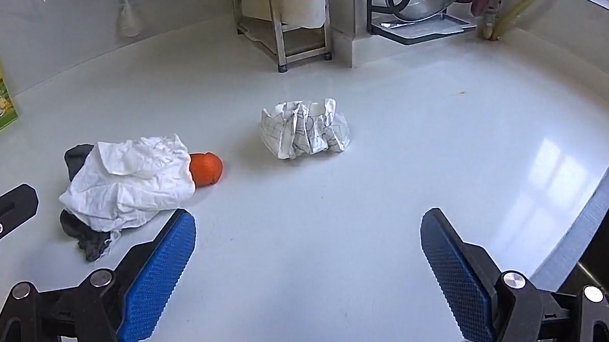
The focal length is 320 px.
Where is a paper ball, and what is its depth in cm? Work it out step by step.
Position in the image: (305, 130)
Edges: (259, 135), (346, 122)
Span in pixels = √((346 - 259)² + (135 - 122)²) = 88 px
Physical span ≈ 7.6 cm
Distance = focal length · physical span / span in pixels = 320 · 7.6 / 88 = 27.6 cm
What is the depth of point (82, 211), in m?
0.197
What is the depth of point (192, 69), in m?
0.457
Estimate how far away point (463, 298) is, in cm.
7.3
